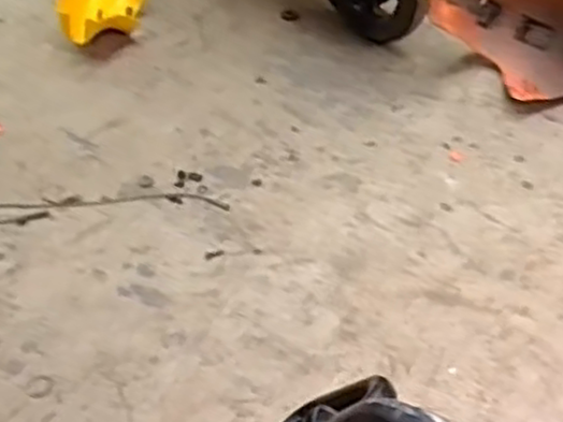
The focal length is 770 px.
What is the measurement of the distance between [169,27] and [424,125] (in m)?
0.575

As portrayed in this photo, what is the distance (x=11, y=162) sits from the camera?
51.81 inches

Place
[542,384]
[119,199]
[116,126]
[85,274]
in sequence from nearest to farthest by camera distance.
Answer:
1. [542,384]
2. [85,274]
3. [119,199]
4. [116,126]

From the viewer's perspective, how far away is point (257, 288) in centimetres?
113.8

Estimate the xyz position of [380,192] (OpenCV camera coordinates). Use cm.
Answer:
(16.9, -3.0, 129.8)

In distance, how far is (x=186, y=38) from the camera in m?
1.618

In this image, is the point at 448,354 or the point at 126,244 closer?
the point at 448,354

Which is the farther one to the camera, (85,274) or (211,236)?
(211,236)

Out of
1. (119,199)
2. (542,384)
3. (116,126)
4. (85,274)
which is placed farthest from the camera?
(116,126)

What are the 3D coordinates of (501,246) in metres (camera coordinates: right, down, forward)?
(0.349, 0.055, 1.195)

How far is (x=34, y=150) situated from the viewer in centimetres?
134.5

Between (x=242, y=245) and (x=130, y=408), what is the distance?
12.27 inches

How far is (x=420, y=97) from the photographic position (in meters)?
1.463

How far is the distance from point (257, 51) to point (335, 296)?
2.177 feet

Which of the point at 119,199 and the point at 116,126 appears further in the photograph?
the point at 116,126

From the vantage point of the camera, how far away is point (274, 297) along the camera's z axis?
1.126m

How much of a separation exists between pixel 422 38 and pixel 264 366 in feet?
2.696

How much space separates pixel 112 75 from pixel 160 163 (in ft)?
0.773

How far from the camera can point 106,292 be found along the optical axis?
45.55 inches

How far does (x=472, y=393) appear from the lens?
1.018 m

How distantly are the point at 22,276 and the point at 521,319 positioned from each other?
2.336ft

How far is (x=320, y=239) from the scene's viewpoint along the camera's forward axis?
121.5cm

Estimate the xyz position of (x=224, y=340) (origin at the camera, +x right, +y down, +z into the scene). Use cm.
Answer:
(-7.9, 18.3, 109.3)
